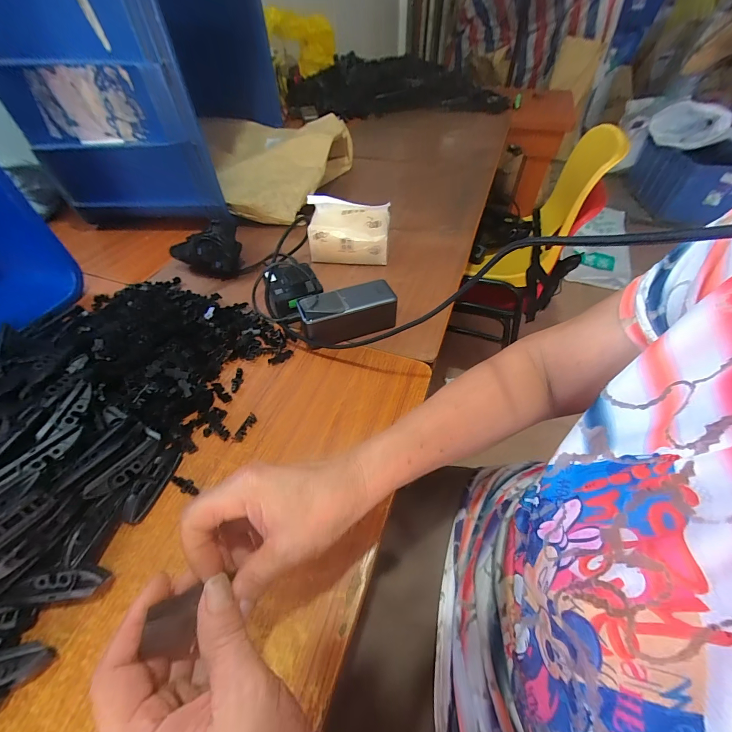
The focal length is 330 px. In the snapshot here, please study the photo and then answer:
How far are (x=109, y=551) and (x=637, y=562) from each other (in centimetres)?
39.8

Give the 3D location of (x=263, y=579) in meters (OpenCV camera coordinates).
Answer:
(-0.066, 0.137, 0.211)

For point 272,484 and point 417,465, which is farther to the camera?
point 417,465

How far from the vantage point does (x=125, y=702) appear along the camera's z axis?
0.153m

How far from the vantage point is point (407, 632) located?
1.133ft

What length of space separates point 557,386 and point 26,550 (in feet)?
1.541

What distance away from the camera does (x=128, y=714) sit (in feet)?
0.493

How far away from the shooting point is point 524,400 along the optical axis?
0.294m

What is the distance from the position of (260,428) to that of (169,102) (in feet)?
1.774

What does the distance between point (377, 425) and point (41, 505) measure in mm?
306

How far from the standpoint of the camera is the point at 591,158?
0.843m

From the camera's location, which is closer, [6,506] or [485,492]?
[6,506]

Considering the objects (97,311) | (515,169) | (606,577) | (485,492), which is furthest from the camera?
(515,169)

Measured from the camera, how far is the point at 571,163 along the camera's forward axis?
866mm

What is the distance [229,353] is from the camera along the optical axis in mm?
444

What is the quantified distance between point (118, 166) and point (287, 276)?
427mm

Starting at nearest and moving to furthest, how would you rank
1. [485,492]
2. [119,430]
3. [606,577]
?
[606,577] < [119,430] < [485,492]

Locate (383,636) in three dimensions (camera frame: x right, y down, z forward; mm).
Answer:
(18, 285, 347)

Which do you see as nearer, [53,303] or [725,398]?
[725,398]

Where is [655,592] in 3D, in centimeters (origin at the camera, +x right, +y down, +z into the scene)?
(13.9, 10.9, 15.8)

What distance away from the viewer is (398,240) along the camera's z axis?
0.621 meters

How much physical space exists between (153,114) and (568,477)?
0.757 meters

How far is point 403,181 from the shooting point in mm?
920
